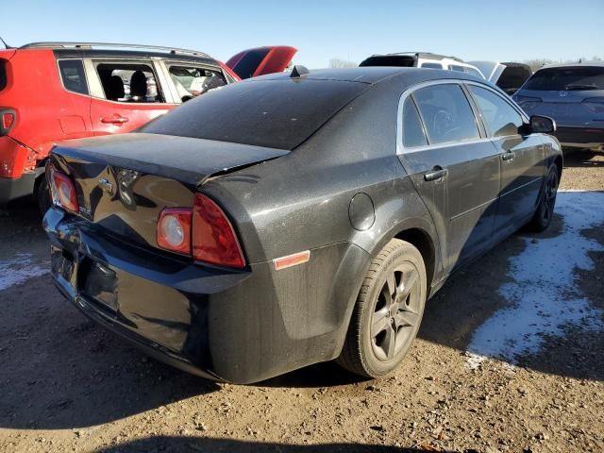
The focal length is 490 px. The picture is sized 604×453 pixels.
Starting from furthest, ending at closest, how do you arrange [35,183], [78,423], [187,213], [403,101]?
[35,183], [403,101], [78,423], [187,213]

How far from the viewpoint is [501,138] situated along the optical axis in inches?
144

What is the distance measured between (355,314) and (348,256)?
1.04 feet

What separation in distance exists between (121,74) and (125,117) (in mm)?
833

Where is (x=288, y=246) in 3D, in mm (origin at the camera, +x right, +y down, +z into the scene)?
(-54, 79, 1923)

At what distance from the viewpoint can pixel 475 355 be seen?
2.80 metres

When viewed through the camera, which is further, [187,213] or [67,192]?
[67,192]

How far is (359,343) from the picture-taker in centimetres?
232

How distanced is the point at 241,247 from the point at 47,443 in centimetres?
126

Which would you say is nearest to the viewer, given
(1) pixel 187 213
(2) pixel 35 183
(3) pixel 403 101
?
(1) pixel 187 213

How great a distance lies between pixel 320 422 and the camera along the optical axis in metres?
2.25

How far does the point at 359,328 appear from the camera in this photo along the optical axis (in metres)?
2.29

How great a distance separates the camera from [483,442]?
2129 mm

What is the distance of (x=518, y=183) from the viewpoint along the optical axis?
388cm

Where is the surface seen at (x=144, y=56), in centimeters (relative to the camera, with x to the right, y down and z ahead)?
(-172, -187, 538)

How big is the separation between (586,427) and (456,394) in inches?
22.5

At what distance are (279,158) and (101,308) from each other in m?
1.06

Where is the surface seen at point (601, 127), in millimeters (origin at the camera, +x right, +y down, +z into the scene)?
(4578, -1507, 7504)

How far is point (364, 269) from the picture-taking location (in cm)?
222

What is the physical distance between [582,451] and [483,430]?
0.40 m

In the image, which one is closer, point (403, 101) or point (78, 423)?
point (78, 423)

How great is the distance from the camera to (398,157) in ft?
8.30
